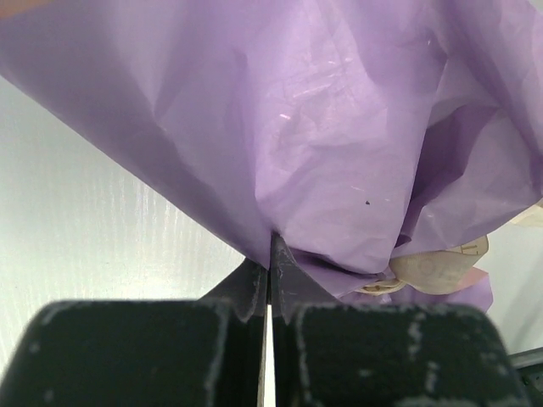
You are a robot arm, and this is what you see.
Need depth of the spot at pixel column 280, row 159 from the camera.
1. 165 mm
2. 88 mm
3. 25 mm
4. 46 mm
1
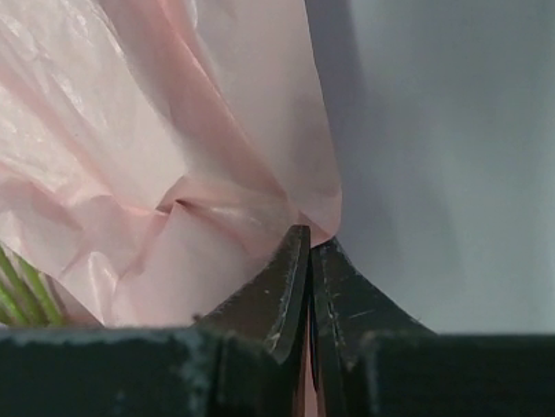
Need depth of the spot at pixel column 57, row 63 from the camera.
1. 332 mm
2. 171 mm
2
